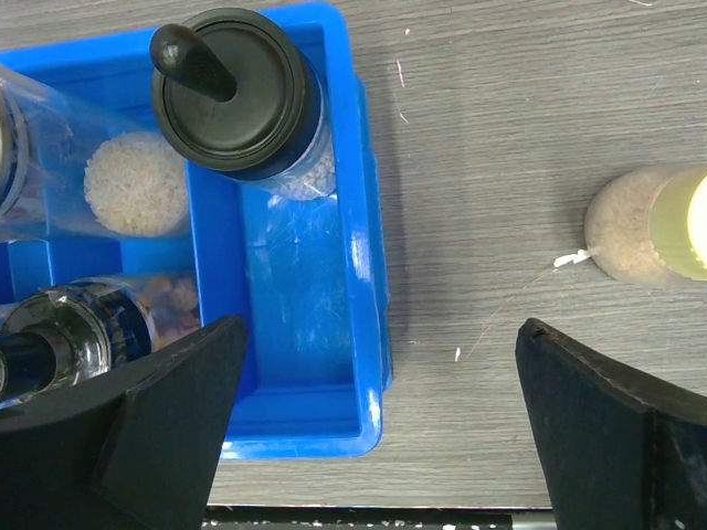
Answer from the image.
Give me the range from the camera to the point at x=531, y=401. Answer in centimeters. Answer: 13.0 centimeters
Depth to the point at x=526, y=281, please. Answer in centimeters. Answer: 27.5 centimeters
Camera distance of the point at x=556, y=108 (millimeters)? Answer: 267 millimeters
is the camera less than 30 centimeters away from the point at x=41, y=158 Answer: Yes
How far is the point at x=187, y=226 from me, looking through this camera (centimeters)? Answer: 28.9 centimeters
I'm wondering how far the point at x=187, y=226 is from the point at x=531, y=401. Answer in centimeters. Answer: 22.5 centimeters
